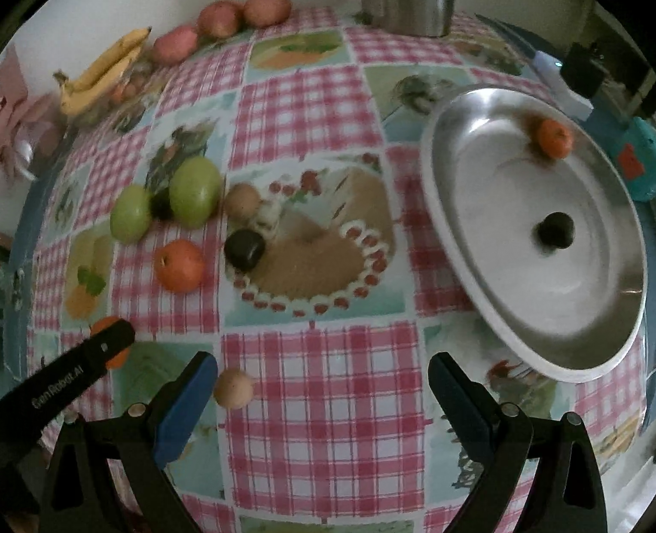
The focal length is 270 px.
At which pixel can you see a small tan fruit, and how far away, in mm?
(233, 388), 130 mm

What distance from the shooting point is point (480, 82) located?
0.20m

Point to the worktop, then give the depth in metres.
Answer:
(322, 372), 0.145 metres

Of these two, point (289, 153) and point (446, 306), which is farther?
point (289, 153)

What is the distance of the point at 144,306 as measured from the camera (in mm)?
172

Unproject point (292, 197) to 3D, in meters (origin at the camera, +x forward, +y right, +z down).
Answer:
(0.179, -0.025, -0.048)

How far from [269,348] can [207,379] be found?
0.214 feet

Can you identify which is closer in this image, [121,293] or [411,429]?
[411,429]

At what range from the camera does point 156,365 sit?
0.16 metres

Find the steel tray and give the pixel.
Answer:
[494,286]

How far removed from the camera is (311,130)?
19.5cm

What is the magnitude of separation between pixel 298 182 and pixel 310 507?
0.728ft

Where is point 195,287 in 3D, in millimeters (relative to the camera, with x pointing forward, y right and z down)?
(160, -88, 14)

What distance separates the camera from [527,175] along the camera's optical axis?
163mm

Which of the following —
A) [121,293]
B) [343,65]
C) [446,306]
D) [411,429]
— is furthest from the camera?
[343,65]

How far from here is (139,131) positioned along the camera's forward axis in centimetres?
23.9

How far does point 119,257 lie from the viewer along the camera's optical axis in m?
0.19

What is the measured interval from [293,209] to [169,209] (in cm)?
9.9

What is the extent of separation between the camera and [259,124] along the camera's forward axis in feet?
0.67

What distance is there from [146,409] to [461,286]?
0.555 ft
